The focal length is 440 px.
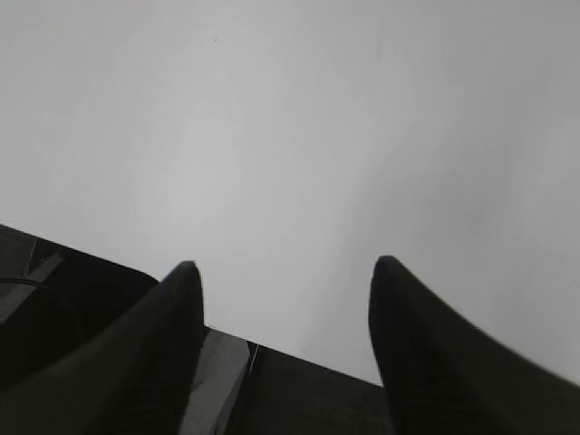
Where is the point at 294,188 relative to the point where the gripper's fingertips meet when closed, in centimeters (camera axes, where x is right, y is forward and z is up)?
(0.3, 20.7, 3.4)

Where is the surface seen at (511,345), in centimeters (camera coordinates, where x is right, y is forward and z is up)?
(16.2, 33.0, -10.7)

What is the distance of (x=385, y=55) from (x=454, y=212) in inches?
4.86

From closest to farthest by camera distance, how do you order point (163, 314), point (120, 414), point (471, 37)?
point (120, 414) < point (163, 314) < point (471, 37)

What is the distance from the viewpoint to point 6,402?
6.3 cm

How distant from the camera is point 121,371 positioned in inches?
2.81

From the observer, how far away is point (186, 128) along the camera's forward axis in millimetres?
328

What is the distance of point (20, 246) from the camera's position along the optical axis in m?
1.05

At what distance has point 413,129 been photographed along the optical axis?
32.2 centimetres

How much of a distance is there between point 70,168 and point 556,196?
1.166ft

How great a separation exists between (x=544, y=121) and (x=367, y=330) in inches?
7.73

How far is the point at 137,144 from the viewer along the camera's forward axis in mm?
330

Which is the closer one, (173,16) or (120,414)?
(120,414)

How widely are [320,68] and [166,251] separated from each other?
17.7cm

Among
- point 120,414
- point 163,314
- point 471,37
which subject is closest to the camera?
point 120,414

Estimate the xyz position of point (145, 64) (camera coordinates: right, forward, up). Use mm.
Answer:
(-106, 325, 99)

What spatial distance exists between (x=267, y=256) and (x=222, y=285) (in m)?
0.04

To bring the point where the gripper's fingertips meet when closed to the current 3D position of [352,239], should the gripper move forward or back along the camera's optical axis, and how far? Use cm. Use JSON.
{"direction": "forward", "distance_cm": 20.8}

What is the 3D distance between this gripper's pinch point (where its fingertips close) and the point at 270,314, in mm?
223

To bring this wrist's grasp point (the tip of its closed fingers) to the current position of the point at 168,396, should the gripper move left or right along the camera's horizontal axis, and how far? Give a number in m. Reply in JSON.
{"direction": "left", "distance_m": 0.024}

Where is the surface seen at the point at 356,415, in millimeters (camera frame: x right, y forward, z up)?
(165, 1145, -549)

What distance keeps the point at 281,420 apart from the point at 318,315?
944 millimetres

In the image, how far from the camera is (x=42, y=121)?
0.33 meters

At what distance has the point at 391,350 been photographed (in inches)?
4.05

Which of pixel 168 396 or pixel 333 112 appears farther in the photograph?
pixel 333 112

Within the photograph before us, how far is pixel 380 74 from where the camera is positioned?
1.049ft

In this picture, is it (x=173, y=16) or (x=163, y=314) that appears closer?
(x=163, y=314)
